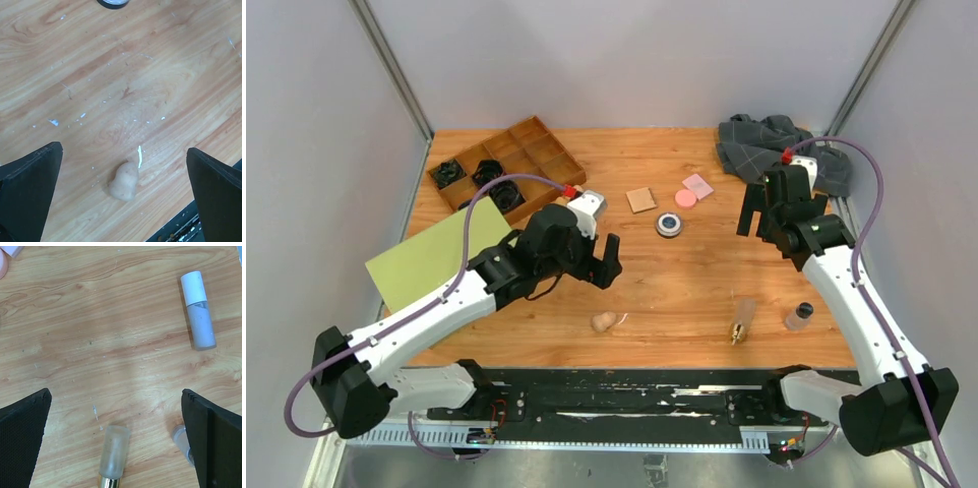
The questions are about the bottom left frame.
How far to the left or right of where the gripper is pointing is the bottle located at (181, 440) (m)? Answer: For the bottle located at (181, 440): 0.090 m right.
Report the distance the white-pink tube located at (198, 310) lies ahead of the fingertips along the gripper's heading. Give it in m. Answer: Looks like 0.187 m.
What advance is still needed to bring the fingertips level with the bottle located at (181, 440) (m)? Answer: The bottle located at (181, 440): 0.043 m.
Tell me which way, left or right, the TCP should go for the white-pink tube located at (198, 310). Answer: It's right for the white-pink tube located at (198, 310).
